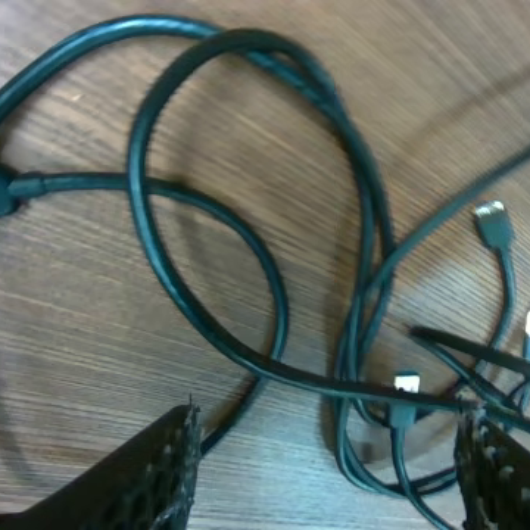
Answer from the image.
How far forward, along the gripper's axis, is the connector at pixel (492, 220) from the tips of the jaws? Around 146 mm to go.
What left-right shift would put the TCP in line with the connector at pixel (492, 220)? Looks like 76 mm to the right.
